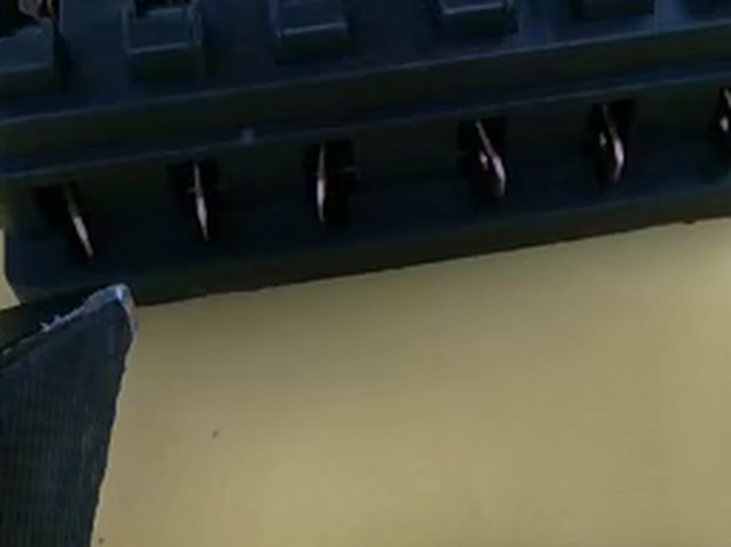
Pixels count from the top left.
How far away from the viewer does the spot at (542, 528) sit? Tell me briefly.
Seen from the camera, the spot at (542, 528) lies at a depth of 121 millimetres.
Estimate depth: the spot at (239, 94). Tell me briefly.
From the viewpoint of this photo, the spot at (239, 94) is 119 millimetres away.
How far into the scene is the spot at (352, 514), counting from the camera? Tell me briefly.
Along the camera's viewing axis, the spot at (352, 514) is 124 millimetres out.
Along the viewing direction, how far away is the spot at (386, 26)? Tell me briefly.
The distance between the lens and the spot at (386, 26) is 121 millimetres.
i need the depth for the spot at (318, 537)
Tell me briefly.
From the viewpoint of this photo, the spot at (318, 537) is 123 millimetres away.
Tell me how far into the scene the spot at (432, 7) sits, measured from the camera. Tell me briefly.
The spot at (432, 7) is at a depth of 121 millimetres.
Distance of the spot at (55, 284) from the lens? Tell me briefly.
In camera coordinates, the spot at (55, 284) has a depth of 129 millimetres.
